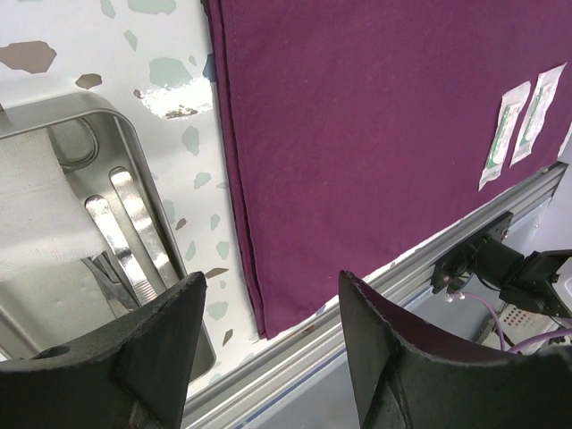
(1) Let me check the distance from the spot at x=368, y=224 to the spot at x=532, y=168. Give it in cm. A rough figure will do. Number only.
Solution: 38
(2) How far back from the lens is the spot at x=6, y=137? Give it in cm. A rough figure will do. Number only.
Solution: 12
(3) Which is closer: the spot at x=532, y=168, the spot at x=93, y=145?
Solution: spot at x=93, y=145
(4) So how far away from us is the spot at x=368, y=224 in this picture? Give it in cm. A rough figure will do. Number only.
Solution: 34
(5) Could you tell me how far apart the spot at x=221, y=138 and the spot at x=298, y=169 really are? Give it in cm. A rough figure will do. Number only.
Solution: 6
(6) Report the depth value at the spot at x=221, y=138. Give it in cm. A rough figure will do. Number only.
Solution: 20
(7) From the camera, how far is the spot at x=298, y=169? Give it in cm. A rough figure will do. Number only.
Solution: 25
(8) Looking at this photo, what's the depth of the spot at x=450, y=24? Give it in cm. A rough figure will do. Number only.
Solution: 27
